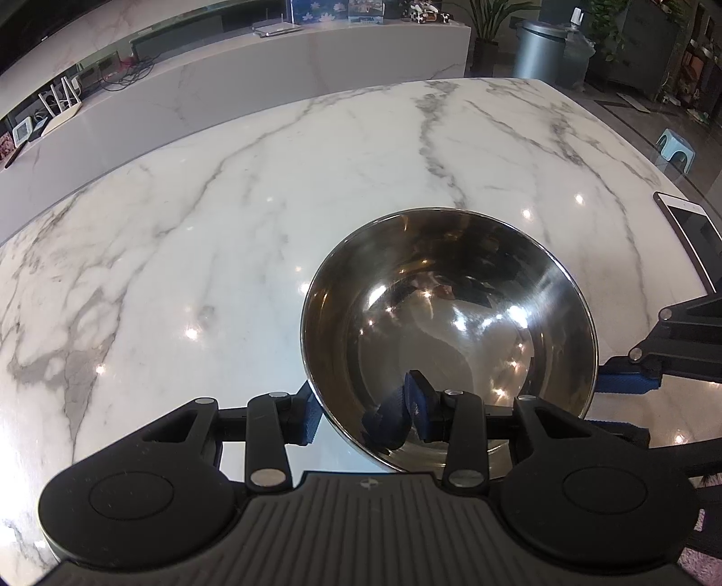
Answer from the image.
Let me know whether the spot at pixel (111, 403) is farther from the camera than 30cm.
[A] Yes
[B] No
[B]
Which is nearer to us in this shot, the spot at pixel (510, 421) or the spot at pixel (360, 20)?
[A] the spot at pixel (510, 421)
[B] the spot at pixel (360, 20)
[A]
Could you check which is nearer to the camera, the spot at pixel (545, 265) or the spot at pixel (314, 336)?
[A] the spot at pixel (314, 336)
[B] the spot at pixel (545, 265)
[A]
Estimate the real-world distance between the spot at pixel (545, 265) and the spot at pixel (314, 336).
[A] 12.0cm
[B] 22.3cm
[A]
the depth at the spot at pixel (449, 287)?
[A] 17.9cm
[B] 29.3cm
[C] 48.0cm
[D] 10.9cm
[A]
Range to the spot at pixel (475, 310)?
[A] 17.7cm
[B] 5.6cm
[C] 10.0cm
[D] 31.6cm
[A]
